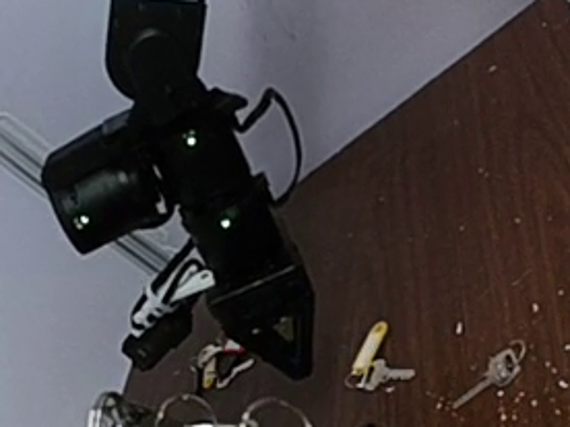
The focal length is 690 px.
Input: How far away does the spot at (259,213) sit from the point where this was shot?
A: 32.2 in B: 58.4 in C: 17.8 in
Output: C
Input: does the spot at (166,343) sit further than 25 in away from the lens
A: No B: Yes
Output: A
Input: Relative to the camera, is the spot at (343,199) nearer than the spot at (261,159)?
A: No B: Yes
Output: B
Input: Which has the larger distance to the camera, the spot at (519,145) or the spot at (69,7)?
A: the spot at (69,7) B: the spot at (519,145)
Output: A
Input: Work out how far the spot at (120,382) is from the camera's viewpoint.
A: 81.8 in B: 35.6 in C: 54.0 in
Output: B
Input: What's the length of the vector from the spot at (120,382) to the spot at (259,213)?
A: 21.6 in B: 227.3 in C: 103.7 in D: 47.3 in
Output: A
